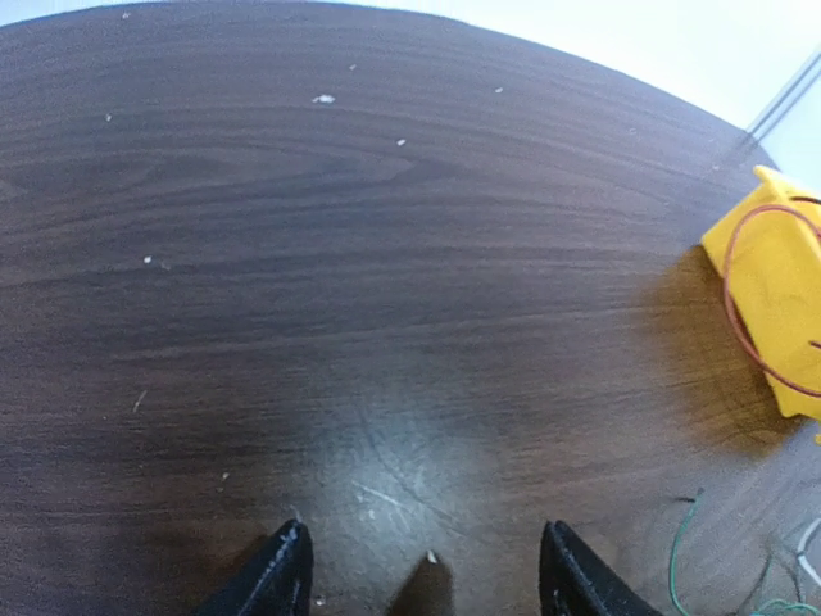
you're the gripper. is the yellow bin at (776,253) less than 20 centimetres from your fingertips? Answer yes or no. No
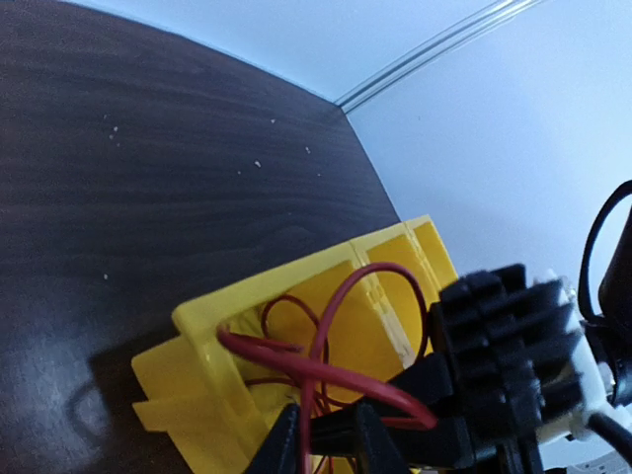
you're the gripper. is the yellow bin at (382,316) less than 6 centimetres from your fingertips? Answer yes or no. No
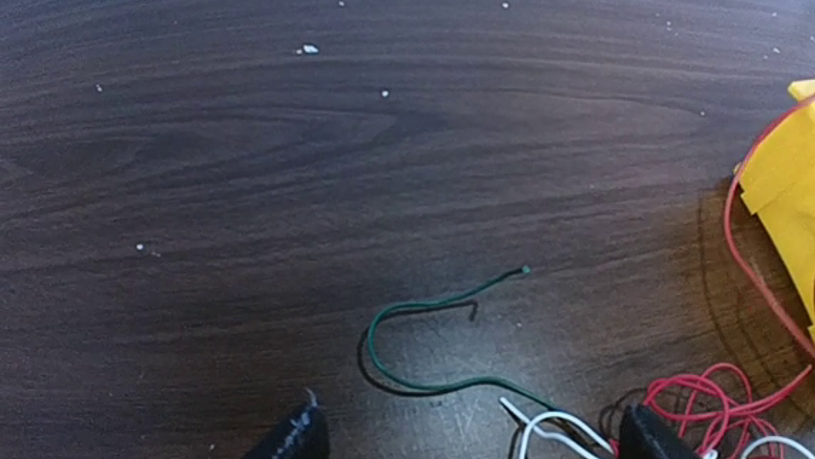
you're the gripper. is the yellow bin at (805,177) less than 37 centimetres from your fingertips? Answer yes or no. Yes
